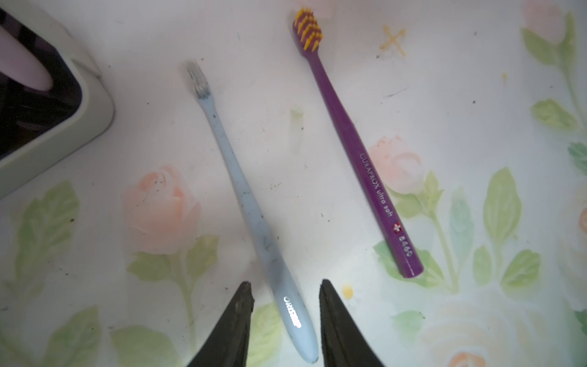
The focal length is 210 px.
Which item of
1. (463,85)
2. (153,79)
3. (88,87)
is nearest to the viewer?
(88,87)

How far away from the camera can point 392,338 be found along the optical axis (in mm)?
137

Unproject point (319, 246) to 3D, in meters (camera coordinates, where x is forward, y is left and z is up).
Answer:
(0.137, -0.021, -0.043)

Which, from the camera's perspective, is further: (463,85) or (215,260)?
(463,85)

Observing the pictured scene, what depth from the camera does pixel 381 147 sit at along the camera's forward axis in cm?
14.9

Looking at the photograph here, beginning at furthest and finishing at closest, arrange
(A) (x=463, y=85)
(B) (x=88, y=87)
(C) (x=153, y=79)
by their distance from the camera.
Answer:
(A) (x=463, y=85) > (C) (x=153, y=79) > (B) (x=88, y=87)

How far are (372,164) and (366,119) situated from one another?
3.3 centimetres

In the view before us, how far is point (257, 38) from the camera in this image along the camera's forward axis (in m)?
0.146

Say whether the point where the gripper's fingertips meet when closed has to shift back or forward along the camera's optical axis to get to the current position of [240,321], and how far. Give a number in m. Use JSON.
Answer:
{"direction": "back", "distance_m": 0.022}

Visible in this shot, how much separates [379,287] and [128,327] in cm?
15.7

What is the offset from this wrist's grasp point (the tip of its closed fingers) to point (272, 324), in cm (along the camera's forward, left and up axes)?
(3.4, 0.9, -3.6)

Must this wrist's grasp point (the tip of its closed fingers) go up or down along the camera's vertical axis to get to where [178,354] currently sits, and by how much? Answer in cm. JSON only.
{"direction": "down", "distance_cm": 4.7}

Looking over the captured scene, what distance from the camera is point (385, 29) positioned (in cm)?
15.9

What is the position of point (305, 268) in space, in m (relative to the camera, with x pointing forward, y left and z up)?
(0.134, -0.012, -0.055)

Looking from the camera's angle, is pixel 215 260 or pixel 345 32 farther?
pixel 345 32

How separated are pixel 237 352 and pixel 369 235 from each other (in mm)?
105

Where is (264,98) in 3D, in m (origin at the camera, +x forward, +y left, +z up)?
(0.143, 0.016, 0.052)

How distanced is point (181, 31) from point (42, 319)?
0.598 feet

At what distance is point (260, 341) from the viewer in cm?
12.7

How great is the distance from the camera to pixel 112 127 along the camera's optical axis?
0.130 meters

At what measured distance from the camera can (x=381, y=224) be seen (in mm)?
143

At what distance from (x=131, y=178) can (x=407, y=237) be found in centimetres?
17.9

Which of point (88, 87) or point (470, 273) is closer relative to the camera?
point (88, 87)

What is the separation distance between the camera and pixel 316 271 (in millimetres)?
135

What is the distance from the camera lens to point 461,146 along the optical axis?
156mm

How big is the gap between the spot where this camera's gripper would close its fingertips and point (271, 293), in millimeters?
41

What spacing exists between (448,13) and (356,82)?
0.100m
